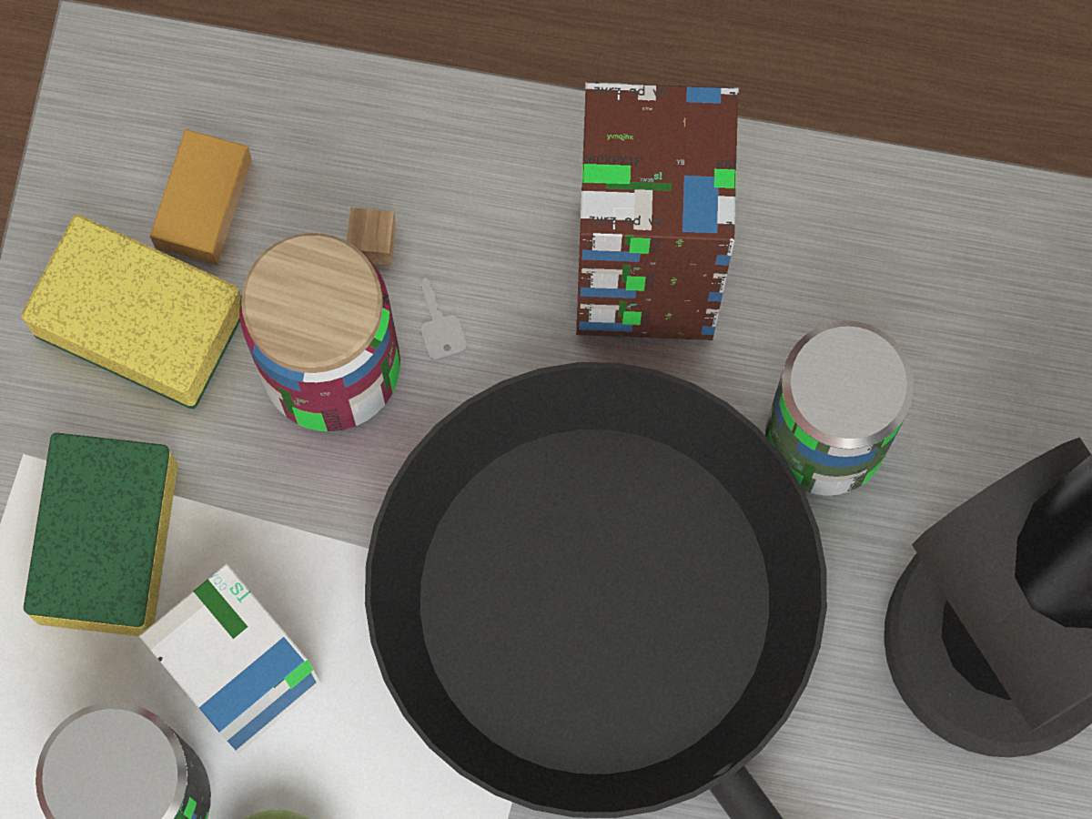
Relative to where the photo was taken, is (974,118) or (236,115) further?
(974,118)

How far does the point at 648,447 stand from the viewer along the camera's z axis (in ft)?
5.009

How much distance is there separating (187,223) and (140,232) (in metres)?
0.037

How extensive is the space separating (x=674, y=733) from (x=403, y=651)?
0.490 feet

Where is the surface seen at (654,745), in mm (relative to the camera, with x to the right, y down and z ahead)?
(57, 177, 1489)

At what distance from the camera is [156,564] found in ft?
4.887

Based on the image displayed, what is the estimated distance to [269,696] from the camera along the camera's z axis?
4.665ft

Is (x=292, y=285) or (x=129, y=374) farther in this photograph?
(x=129, y=374)

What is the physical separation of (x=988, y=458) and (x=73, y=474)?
1.605ft

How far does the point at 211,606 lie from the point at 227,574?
0.059ft

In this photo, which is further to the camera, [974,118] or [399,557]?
[974,118]

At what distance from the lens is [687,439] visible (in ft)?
4.977

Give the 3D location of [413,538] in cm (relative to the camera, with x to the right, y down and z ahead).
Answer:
(-7.0, 6.8, 150.1)

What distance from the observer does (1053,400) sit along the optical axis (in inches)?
60.53

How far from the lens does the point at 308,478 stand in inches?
60.14

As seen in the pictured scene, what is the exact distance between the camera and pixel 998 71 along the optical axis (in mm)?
2492

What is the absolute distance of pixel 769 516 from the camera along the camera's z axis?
1503mm
